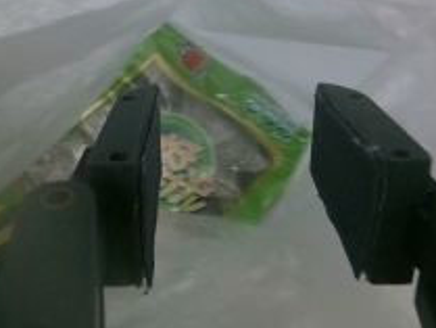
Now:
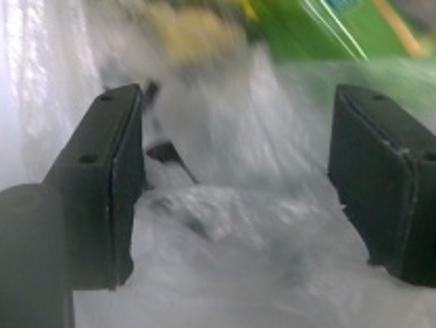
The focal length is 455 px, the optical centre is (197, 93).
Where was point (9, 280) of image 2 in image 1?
on the gripper
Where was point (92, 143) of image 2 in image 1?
on the gripper
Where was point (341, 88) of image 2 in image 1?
on the gripper
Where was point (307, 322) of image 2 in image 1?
out of view
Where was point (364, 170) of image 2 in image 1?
on the gripper
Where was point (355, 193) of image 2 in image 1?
on the gripper
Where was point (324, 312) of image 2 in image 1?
out of view
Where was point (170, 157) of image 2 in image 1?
out of view
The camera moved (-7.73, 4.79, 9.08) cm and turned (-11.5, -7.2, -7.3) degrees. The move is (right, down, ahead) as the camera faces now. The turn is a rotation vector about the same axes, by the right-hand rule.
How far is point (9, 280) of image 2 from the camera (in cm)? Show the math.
In image 1: it moves with the camera, so can't triangulate
Estimated depth ≈ 5.3 cm
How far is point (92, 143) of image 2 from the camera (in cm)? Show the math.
In image 1: it moves with the camera, so can't triangulate
Estimated depth ≈ 7.4 cm
